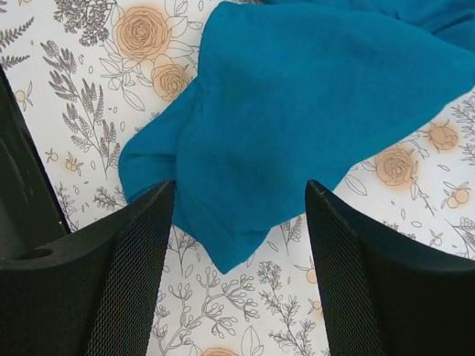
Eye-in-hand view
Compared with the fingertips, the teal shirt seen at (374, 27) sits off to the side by 7.6 centimeters to the right.
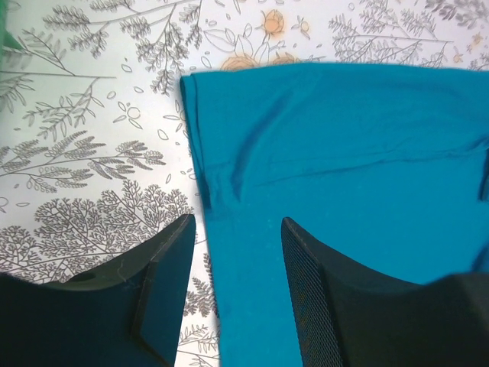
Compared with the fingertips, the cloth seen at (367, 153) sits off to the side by 12.6 centimeters to the right.
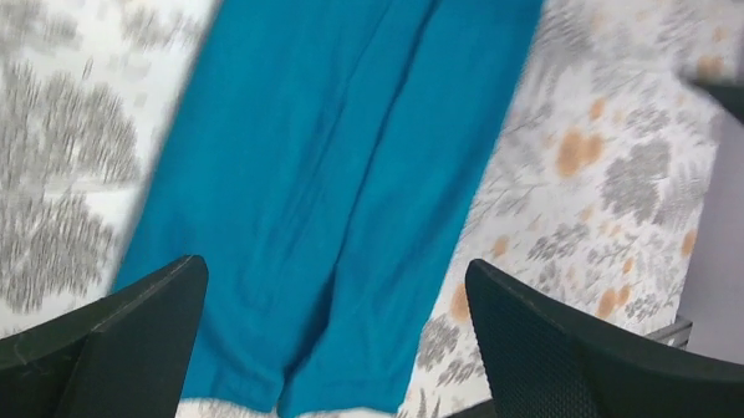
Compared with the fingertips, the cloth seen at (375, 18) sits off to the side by 2.3 centimeters to the right.
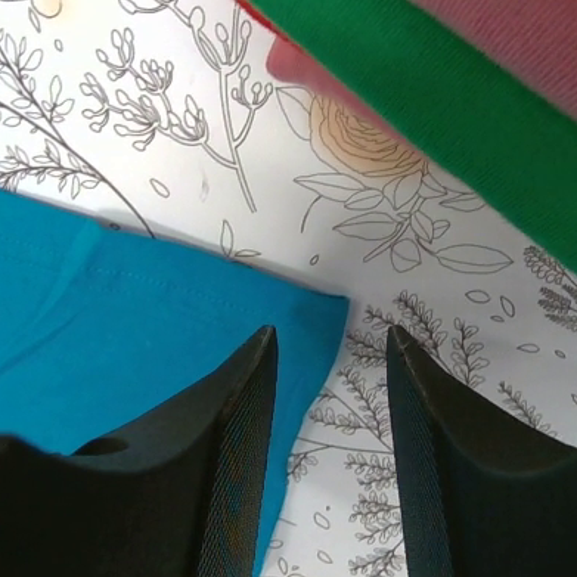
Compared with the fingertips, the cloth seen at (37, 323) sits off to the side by 9.5 centimeters to the left.
